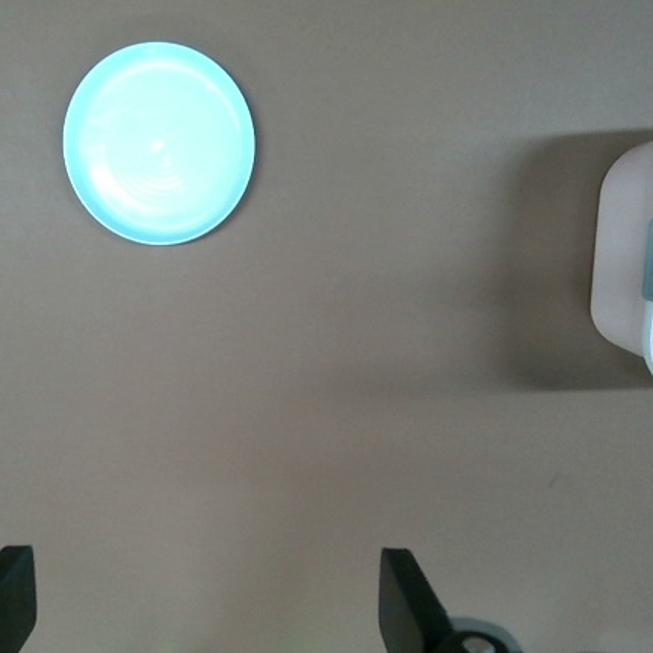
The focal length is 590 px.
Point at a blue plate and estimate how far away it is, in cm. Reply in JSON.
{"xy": [159, 135], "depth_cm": 56.9}
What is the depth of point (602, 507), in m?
0.647
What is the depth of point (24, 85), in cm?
57.0
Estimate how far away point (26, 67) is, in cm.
56.6
